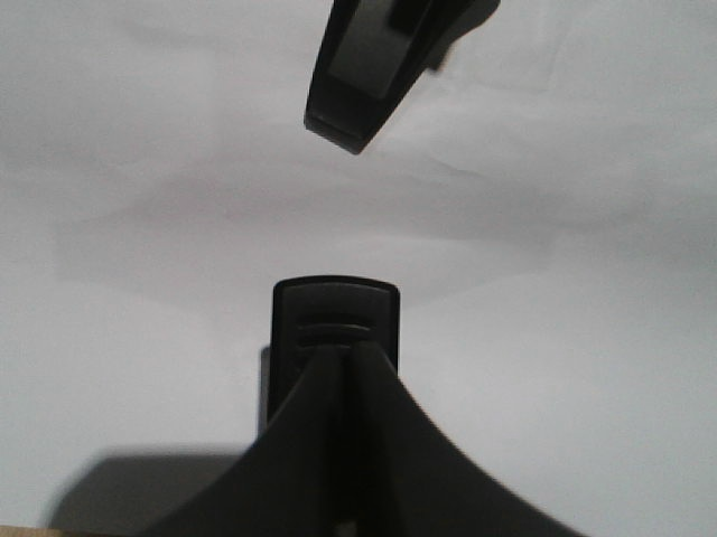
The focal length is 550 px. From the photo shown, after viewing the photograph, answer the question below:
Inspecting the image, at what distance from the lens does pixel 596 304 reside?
225mm

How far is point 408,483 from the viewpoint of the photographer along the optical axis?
6.8cm

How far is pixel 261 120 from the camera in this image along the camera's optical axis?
0.254 m

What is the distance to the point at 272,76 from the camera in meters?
0.260

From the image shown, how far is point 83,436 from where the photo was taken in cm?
20.4

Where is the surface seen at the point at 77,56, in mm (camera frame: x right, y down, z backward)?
(-122, -86, -256)

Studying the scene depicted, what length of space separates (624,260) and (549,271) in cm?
3.4

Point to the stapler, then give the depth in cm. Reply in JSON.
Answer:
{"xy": [336, 324], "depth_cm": 12.9}

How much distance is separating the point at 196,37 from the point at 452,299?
0.168 m

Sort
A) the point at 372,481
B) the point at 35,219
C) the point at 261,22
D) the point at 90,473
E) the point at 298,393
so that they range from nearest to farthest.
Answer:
1. the point at 372,481
2. the point at 298,393
3. the point at 90,473
4. the point at 35,219
5. the point at 261,22

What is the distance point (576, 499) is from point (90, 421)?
0.176 m

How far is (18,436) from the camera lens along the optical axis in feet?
0.667

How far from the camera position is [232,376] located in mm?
210

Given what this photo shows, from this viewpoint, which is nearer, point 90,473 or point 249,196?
point 90,473

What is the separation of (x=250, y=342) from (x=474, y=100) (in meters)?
0.150

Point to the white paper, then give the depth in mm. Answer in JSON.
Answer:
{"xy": [560, 336], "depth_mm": 219}

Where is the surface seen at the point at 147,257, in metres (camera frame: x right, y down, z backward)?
(-0.081, 0.006, -0.228)

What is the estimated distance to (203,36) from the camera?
26.2 centimetres

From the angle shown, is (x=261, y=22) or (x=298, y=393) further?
(x=261, y=22)
